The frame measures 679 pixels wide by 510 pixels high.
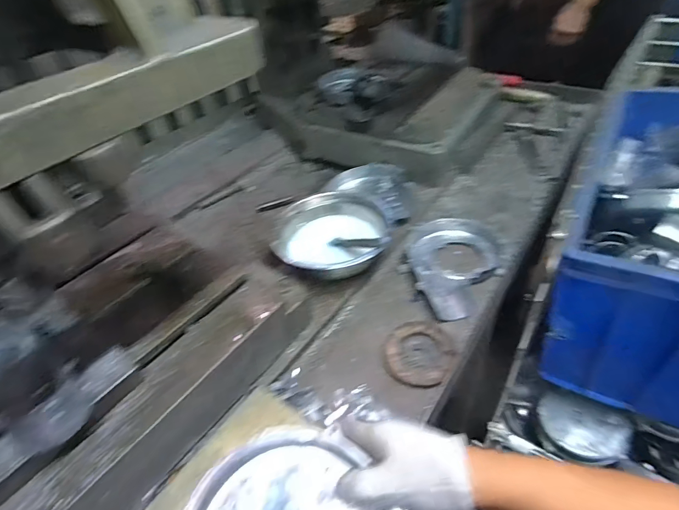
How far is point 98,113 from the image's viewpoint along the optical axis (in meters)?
0.251

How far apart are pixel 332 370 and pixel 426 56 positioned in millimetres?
920

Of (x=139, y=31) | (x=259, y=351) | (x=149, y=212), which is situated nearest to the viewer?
(x=139, y=31)

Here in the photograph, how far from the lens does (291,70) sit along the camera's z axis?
0.961m

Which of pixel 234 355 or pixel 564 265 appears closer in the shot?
pixel 234 355

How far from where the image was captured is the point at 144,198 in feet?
2.559

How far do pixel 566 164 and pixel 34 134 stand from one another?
0.888m

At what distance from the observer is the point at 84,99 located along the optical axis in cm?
24.3

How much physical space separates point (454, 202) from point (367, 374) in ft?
1.355

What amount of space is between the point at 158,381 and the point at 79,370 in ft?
0.243

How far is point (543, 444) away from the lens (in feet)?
2.228

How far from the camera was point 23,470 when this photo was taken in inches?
13.27

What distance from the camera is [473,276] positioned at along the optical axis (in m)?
0.577

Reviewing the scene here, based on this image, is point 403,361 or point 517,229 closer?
point 403,361

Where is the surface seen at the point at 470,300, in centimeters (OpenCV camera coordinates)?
(18.9, 6.6, 55.7)

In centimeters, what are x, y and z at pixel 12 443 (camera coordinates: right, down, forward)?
(-28.2, 16.2, 33.0)

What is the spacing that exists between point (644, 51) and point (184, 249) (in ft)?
4.426

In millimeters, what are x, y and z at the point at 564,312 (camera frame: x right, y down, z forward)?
(322, 83, 551)

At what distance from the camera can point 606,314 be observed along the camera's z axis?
1.708ft

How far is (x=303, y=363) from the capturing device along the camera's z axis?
20.65 inches

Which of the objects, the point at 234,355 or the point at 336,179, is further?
the point at 336,179

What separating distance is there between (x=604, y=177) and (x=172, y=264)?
0.768 m

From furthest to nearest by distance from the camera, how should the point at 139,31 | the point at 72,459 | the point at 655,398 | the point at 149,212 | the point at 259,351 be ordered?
the point at 149,212 → the point at 655,398 → the point at 259,351 → the point at 72,459 → the point at 139,31
